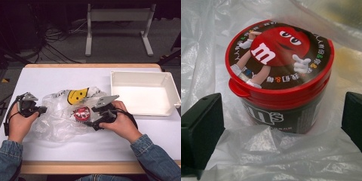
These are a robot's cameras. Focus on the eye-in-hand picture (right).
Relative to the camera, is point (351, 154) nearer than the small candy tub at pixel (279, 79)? no
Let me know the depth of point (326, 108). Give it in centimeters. Roughly 15.6 centimeters.
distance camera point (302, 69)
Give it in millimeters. Somewhere near 93 millimeters.
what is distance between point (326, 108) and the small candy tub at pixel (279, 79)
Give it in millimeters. 84 millimeters
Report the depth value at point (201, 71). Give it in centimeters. The camera is 19.0 centimeters from point (201, 71).
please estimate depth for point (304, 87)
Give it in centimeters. 8.8 centimeters, roughly.
